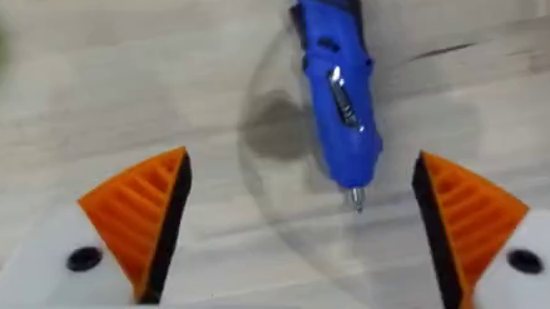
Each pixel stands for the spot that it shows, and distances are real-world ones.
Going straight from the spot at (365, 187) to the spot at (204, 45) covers 18.3 cm.
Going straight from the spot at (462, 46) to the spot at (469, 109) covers 5.3 cm.
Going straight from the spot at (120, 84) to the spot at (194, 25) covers 8.2 cm.
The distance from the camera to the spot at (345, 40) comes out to 34.1 cm.
